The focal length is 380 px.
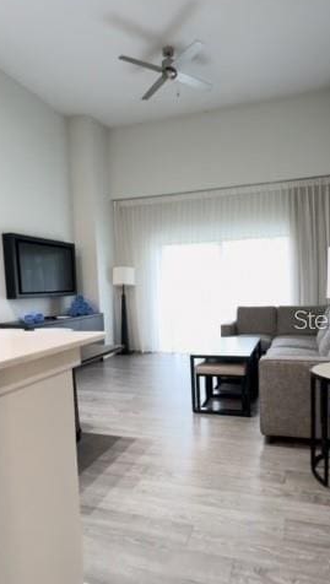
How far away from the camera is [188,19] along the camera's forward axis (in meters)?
3.91

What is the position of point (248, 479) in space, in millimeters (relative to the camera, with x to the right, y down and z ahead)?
(492, 1107, 2128)

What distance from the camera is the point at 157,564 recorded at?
1.50m

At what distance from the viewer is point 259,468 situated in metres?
2.25

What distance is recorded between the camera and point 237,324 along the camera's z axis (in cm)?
525

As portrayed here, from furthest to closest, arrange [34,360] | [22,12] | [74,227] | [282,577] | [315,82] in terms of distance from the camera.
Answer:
[74,227]
[315,82]
[22,12]
[282,577]
[34,360]

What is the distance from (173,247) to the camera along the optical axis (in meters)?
6.30

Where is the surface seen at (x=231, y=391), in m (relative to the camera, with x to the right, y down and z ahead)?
(0.70, 1.05, 3.85)

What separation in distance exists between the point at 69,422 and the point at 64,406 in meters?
0.07

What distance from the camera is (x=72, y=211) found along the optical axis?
615 centimetres

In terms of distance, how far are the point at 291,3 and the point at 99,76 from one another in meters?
2.34

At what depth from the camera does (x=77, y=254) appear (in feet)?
20.3

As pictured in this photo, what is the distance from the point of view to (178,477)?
220 centimetres

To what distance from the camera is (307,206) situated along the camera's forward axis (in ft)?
18.0

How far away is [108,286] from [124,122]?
2.65 meters

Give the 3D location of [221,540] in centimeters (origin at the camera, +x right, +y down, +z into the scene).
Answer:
(26, 113, 163)

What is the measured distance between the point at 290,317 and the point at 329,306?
2.02 ft

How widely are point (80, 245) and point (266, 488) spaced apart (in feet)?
16.1

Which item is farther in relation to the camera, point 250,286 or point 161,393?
point 250,286

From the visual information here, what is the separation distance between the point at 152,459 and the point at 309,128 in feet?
16.5

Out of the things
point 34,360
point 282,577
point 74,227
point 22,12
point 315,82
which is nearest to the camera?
point 34,360

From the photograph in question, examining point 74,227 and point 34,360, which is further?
point 74,227

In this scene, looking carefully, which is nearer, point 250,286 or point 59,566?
point 59,566
